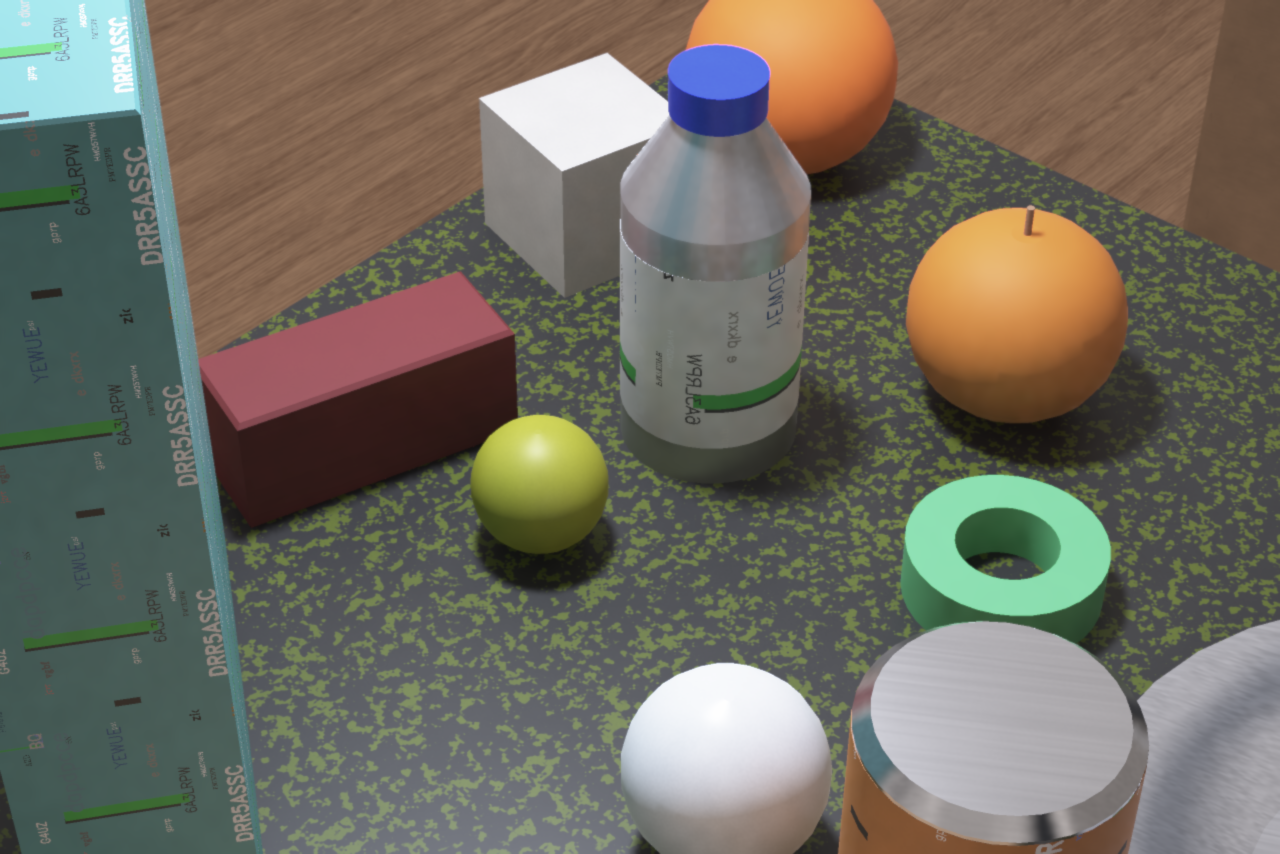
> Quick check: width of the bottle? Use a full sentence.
The width across the bottle works out to 5.7 cm.
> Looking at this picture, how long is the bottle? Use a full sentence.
Measured end to end, the bottle is approximately 14.3 cm.
